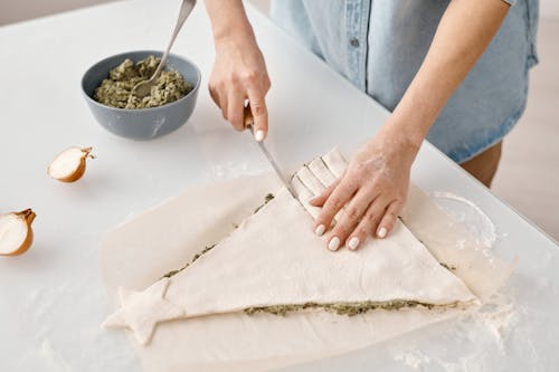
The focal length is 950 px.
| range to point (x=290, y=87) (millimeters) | 1327 |
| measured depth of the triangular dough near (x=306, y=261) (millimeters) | 1057 |
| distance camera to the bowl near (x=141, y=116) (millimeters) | 1185 |
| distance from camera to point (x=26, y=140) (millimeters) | 1235 |
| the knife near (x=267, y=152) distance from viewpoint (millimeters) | 1179 |
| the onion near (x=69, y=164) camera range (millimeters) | 1173 |
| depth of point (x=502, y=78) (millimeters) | 1308 |
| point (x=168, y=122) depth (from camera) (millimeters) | 1210 |
